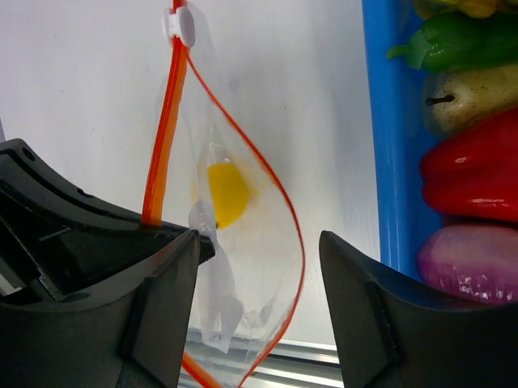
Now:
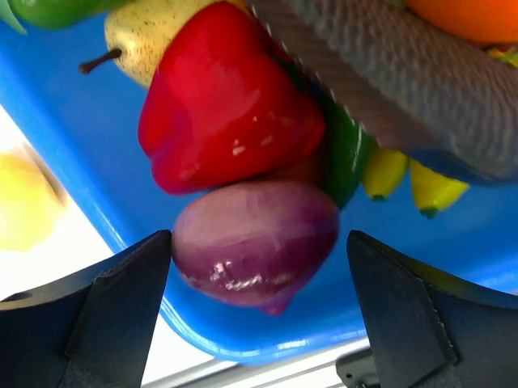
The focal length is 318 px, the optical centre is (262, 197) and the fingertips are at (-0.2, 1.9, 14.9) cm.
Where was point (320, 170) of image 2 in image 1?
out of view
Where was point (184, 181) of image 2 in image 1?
[474, 206]
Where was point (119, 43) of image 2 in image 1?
[456, 93]
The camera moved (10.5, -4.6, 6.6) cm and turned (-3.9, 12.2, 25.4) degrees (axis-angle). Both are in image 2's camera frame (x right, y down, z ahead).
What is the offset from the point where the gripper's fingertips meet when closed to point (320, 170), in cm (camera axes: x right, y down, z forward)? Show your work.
Match in image 1: out of view, so can't triangulate
Depth ≈ 16.6 cm
Right of the camera = (x − centre x) × depth / focal length = (320 − 262) × 16.6 / 318 = 3.0 cm
Down from the camera = (y − centre y) × depth / focal length = (170 − 197) × 16.6 / 318 = -1.4 cm
From the fingertips = (right, down, depth) − fingertips = (3.0, -1.4, 16.6) − (-0.2, 1.9, 14.9) = (3.2, -3.3, 1.7) cm
Between the fingers? no
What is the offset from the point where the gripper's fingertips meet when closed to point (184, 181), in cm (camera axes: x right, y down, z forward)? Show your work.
Match in image 1: (474, 206)
Lens distortion: small
With the camera's turn undone = (474, 206) rotated by (3.9, -12.2, -25.4) degrees = (371, 116)
Disparity in x = 371 − 184 = 187 px
Pixels from centre = 371 − 262 = 109 px
Depth = (focal length × move right − pixels from centre × move ahead) / disparity = (318 × 10.5 − 109 × 6.6) / 187 = (3339 − 719.4) / 187 = 2619.6 / 187 = 14.0 cm
Right of the camera = (x − centre x) × depth / focal length = (184 − 262) × 14.0 / 318 = -3.4 cm
Down from the camera = (y − centre y) × depth / focal length = (181 − 197) × 14.0 / 318 = -0.7 cm
From the fingertips = (right, down, depth) − fingertips = (-3.4, -0.7, 14.0) − (-0.2, 1.9, 14.9) = (-3.2, -2.6, -0.9) cm
Between the fingers? no
